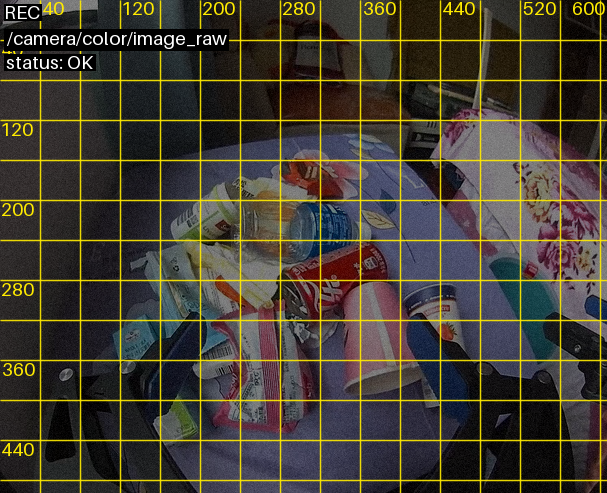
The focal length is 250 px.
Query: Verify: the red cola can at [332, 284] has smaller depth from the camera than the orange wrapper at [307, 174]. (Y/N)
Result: Y
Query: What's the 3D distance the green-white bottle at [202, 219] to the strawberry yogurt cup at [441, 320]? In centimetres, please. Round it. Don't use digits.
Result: twenty-six centimetres
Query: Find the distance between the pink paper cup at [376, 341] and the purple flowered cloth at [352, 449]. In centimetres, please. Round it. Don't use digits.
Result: eleven centimetres
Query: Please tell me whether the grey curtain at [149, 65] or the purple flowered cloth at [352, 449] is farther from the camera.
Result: the grey curtain
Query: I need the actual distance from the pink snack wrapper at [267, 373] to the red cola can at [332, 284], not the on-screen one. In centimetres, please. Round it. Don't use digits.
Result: nine centimetres
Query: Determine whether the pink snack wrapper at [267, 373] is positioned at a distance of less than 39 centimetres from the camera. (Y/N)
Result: Y
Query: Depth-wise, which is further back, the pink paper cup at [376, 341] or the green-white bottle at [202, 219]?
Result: the green-white bottle
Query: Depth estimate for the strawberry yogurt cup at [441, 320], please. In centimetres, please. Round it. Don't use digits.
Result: nineteen centimetres
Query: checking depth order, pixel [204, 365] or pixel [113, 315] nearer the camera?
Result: pixel [204, 365]
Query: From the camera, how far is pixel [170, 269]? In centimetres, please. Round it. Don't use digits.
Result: twenty-three centimetres
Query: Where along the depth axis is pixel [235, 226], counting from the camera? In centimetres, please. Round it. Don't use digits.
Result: twenty-six centimetres
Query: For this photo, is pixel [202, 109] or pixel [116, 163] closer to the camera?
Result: pixel [116, 163]
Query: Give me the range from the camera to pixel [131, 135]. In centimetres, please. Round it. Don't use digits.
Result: forty-three centimetres
